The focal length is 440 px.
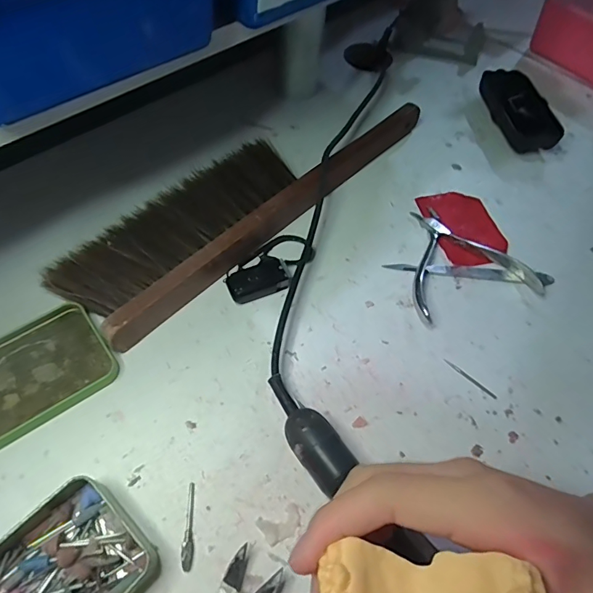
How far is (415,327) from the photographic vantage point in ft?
1.090

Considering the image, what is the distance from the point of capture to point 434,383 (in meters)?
0.309

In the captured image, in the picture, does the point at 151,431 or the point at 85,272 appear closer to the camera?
the point at 151,431

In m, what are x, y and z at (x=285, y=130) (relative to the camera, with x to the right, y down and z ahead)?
(-0.011, -0.169, 0.450)

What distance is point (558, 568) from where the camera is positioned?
0.481ft

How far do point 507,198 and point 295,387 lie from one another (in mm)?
279

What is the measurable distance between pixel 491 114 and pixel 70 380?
1.537 feet

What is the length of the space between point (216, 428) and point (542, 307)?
0.874 feet

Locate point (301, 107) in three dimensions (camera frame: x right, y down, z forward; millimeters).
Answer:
(6, -203, 474)

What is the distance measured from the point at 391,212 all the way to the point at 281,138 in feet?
0.455

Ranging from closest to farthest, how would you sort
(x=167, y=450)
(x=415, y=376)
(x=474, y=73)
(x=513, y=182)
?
(x=167, y=450) → (x=415, y=376) → (x=513, y=182) → (x=474, y=73)

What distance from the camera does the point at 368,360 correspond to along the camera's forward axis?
315mm

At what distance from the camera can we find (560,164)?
453 mm

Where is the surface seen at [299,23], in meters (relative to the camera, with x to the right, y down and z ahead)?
(0.003, -0.264, 0.427)

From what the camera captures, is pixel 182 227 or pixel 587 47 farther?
pixel 587 47

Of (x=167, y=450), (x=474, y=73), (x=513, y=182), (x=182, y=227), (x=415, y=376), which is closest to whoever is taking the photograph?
(x=167, y=450)

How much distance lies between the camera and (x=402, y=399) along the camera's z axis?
0.989ft

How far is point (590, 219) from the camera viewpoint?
1.354ft

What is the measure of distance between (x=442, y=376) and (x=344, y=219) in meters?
0.159

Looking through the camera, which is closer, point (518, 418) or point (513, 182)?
point (518, 418)

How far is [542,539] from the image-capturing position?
0.500ft

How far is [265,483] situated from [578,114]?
20.16 inches

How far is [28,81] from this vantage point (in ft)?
0.686
